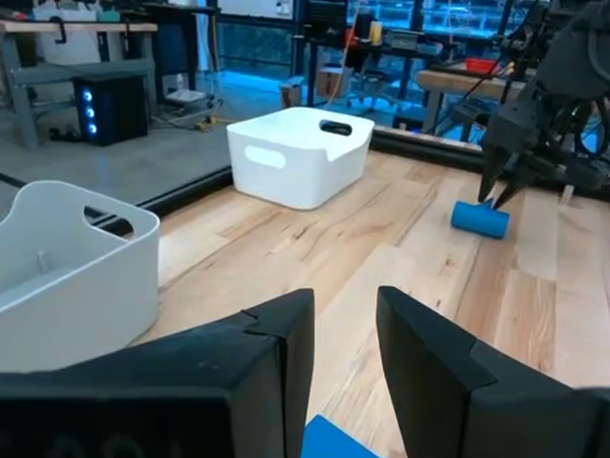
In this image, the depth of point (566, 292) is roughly 0.398 m.
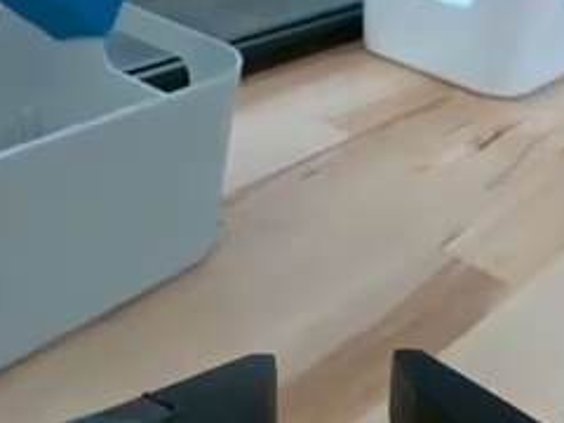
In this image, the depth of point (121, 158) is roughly 0.244 m.
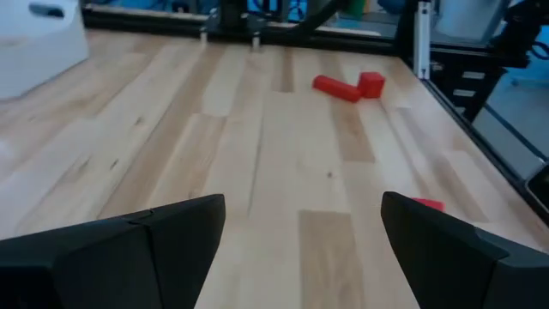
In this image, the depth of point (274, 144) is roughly 0.318 m.
